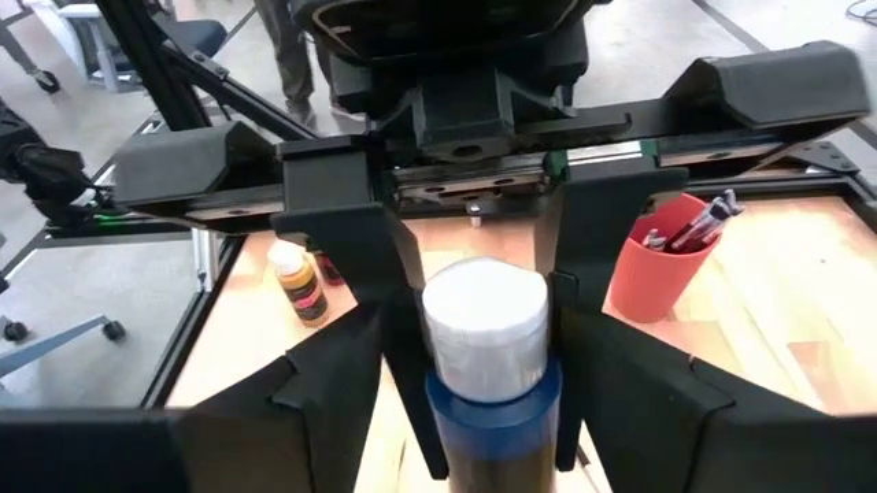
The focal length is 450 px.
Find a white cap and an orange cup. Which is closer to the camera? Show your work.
White cap: pixel (485, 295), depth ≈ 9.2 cm
Orange cup: pixel (652, 275), depth ≈ 36.3 cm
Depths: 9.2 < 36.3
Answer: white cap
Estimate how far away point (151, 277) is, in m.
1.766
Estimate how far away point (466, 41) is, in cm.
10.0
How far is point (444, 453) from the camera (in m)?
0.109
